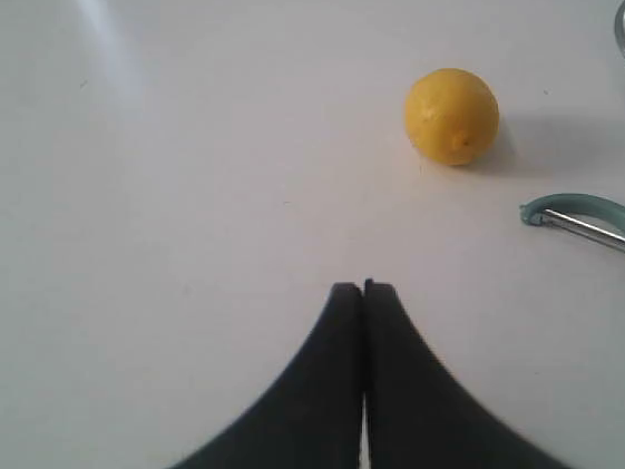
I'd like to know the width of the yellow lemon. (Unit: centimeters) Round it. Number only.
5
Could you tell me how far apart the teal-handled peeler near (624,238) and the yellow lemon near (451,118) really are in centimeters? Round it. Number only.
10
